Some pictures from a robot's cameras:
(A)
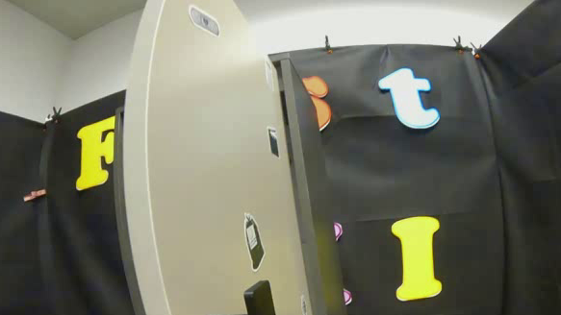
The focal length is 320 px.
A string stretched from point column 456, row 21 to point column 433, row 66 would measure 0.40 m.
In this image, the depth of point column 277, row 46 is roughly 1.26 m.
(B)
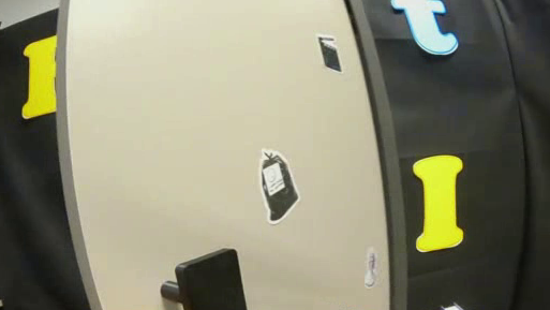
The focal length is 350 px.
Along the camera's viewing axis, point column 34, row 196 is 0.90 m out.
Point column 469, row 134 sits 0.97 m from the camera.
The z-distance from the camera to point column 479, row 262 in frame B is 0.94 m.
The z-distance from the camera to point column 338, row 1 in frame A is 1.31 m.
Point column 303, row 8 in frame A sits 1.32 m from the camera.
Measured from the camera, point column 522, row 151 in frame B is 0.95 m away.
